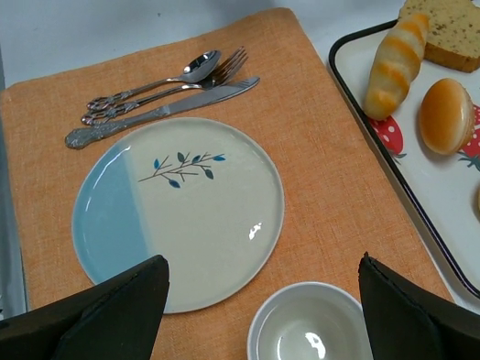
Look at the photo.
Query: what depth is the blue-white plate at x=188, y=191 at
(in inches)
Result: 14.5
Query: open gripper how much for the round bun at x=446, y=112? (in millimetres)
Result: 57
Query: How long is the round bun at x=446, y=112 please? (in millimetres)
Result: 81
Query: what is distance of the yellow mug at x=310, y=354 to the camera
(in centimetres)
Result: 30.5
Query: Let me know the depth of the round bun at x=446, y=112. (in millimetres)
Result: 362
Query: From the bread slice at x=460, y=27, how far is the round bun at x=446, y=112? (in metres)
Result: 0.144
